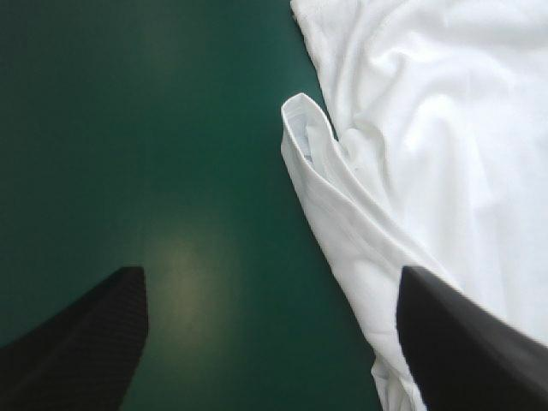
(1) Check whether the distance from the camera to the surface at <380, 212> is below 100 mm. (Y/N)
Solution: N
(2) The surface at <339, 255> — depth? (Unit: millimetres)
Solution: about 288 mm
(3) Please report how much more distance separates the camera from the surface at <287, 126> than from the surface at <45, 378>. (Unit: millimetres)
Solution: about 229 mm
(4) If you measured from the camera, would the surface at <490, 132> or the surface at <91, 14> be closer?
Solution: the surface at <490, 132>
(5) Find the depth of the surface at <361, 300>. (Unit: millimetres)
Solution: about 280 mm
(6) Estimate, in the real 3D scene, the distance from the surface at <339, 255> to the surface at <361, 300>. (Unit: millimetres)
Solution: about 32 mm
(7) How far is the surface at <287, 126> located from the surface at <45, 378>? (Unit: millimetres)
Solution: about 245 mm
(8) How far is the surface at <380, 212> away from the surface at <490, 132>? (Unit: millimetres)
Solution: about 105 mm
